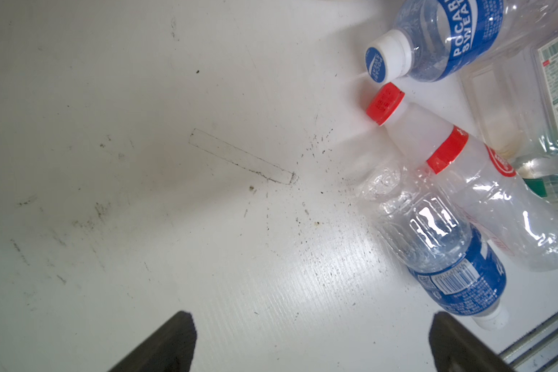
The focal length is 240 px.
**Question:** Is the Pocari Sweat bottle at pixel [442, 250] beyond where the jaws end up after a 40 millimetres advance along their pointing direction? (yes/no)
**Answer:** yes

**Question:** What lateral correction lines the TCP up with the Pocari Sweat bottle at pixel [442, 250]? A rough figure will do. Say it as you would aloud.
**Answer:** right by ninety-three millimetres

